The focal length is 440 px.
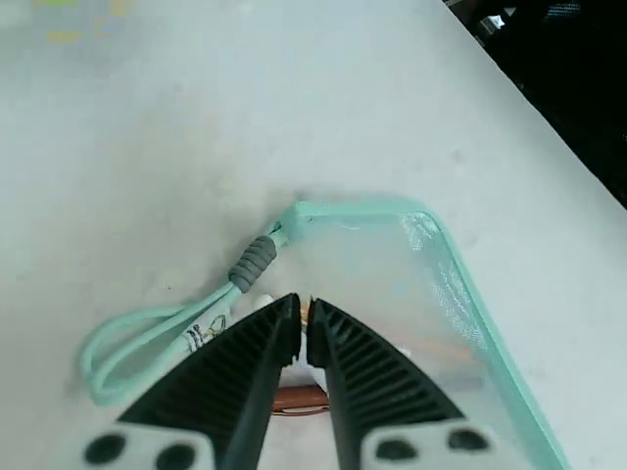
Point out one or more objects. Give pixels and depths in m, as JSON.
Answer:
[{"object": "grey bead", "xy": [254, 259], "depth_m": 0.258}]

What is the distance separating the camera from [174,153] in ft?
0.945

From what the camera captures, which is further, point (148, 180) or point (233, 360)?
point (148, 180)

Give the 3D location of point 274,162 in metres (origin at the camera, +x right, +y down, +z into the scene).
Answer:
(-0.034, -0.052, 0.310)

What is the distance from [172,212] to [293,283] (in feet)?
0.282

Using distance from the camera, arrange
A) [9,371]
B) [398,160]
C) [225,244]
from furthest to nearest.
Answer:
1. [398,160]
2. [225,244]
3. [9,371]

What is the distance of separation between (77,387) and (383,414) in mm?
194

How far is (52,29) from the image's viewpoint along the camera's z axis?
295 mm

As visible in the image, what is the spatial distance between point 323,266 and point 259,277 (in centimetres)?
4.4

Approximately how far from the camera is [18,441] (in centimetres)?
20.4

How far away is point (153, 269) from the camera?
25.5 cm

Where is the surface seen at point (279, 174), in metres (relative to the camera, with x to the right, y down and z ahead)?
(-0.030, -0.042, 0.307)

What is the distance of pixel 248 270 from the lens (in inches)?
10.02

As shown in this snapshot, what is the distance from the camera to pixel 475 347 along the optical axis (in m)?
0.301

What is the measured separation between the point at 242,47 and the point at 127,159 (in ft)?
0.432

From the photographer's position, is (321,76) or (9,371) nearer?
(9,371)

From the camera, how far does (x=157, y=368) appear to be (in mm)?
232

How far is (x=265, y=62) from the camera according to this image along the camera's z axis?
13.50 inches
